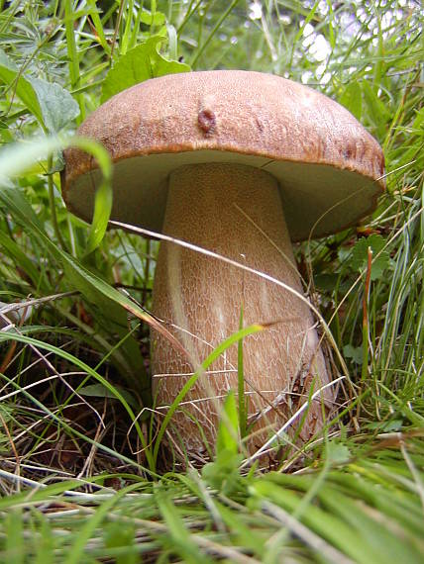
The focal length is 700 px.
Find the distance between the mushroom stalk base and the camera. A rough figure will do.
28 cm
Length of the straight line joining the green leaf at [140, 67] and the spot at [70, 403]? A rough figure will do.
15 cm
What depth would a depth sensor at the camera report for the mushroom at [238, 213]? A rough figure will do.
29 cm
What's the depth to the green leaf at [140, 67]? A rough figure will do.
30 cm
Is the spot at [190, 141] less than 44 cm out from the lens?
Yep
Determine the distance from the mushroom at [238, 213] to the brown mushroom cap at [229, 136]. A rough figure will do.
5 cm
